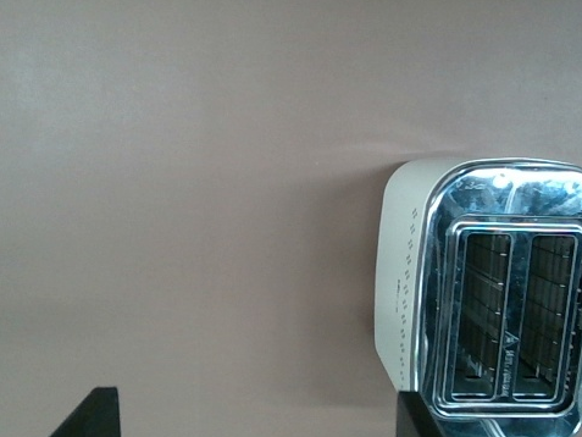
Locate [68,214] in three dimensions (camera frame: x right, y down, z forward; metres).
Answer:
(-0.253, -0.005, 0.538)

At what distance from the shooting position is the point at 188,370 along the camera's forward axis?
1.850ft

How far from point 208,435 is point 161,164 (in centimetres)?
33.4

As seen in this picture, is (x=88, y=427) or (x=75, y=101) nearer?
(x=88, y=427)

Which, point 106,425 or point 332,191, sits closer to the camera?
point 106,425

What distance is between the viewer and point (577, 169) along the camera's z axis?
368 mm

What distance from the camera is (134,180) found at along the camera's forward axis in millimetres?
536

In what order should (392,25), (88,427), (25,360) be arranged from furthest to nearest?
(25,360) > (392,25) > (88,427)

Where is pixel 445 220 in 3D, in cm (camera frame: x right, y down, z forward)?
(12.0, 0.1, 36.6)

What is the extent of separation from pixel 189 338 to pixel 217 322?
3.9 cm

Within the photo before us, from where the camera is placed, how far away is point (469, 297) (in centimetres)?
40.4

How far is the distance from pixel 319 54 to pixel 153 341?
1.254 ft

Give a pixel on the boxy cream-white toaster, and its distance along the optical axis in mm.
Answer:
(403, 299), 415 mm

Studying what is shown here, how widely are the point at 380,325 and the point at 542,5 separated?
398 millimetres

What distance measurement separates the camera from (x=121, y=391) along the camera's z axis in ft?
1.853

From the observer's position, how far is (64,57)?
51.8cm

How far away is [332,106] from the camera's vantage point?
0.531 m

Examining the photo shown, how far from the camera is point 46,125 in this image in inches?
20.72
